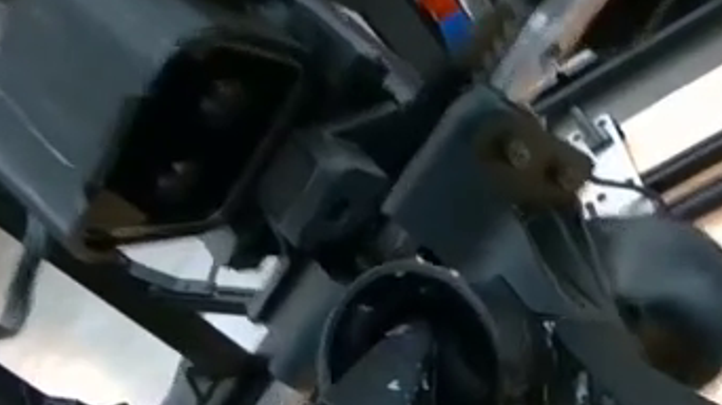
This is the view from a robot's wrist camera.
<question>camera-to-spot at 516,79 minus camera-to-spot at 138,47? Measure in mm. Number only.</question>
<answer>35</answer>
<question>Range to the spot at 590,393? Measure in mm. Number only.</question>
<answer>80</answer>
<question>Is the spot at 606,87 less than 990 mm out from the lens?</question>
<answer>no</answer>
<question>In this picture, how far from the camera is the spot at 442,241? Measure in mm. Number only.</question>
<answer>138</answer>
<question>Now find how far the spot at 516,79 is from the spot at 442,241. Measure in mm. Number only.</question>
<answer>39</answer>
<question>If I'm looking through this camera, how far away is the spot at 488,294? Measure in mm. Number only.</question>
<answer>133</answer>
